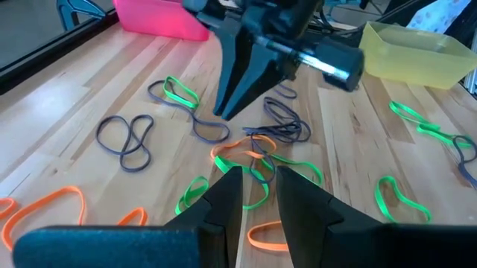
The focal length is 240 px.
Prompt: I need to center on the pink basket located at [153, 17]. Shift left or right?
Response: It's left for the pink basket located at [153, 17].

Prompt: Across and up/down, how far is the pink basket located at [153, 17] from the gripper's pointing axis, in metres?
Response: Move the gripper 0.171 metres to the left and 0.110 metres up.

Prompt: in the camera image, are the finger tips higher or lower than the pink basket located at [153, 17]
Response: The finger tips are lower in the camera image.

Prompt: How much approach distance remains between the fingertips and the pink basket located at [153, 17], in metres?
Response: About 0.389 metres along the axis.

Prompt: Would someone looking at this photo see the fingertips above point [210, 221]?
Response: Yes.

